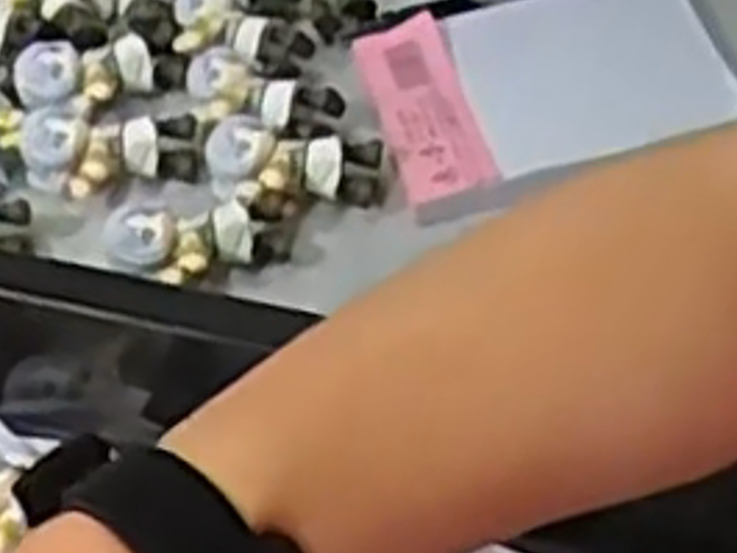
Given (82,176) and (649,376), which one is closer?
(649,376)

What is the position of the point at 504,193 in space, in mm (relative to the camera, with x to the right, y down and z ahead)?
(45, -28, 531)

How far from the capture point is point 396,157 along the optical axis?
545mm

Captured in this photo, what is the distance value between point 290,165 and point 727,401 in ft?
0.723

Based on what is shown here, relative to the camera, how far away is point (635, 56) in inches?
21.51

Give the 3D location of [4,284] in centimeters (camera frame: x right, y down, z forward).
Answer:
(-9.7, 0.3, 44.1)

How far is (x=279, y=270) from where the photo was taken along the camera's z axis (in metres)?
0.530

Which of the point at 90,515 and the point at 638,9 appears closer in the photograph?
the point at 90,515

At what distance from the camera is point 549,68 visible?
0.544m

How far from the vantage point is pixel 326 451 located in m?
0.318

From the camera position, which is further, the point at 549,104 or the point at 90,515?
the point at 549,104

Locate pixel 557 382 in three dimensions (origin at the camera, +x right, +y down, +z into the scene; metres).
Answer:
(0.040, 0.022, 0.335)

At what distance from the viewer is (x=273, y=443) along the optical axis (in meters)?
0.321

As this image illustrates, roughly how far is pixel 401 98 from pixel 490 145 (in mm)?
40

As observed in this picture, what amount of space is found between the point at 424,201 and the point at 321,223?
0.121ft

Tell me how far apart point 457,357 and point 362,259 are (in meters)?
0.206

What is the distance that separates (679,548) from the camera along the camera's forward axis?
0.428 m

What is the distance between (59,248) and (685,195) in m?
0.267

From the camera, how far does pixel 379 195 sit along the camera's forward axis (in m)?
0.545

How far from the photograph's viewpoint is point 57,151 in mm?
559

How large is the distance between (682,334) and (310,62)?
0.257m
